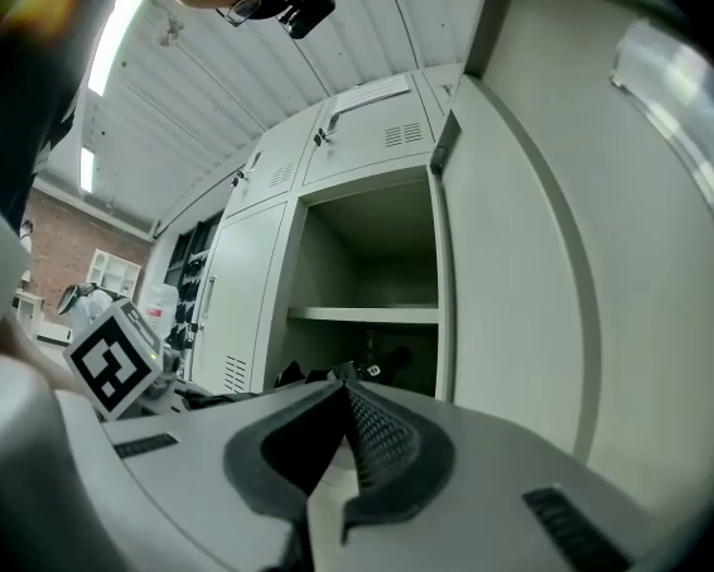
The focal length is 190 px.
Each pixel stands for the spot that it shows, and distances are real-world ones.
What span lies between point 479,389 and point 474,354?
30mm

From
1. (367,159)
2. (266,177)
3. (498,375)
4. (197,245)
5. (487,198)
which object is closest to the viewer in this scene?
(498,375)

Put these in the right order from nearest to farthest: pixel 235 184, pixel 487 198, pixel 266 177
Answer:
pixel 487 198 → pixel 266 177 → pixel 235 184

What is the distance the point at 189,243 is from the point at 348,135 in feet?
10.358

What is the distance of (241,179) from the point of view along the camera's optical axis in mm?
511

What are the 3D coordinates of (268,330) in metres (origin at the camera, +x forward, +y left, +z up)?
(0.279, 0.140, -0.070)

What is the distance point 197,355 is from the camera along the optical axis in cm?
35.4

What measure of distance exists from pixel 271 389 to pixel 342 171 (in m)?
0.395

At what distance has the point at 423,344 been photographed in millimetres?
542

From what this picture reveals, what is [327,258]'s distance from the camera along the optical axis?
480 mm

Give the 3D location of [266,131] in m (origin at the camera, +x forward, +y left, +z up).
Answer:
(0.599, 0.353, 0.621)

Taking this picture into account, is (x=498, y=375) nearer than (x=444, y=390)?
Yes

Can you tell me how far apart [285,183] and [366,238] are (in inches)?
9.54

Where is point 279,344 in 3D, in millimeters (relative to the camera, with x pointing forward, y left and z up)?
(285, 125, -94)

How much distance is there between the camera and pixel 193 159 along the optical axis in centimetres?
162.6

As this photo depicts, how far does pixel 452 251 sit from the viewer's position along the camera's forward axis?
208 mm

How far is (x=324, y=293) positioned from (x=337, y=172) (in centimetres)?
27.6

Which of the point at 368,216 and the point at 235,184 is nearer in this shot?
the point at 368,216

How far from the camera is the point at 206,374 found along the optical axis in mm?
323

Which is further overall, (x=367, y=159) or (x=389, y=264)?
(x=389, y=264)

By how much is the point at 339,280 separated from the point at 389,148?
1.175 feet

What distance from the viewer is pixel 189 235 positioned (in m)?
2.560

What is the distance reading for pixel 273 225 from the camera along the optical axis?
354 millimetres
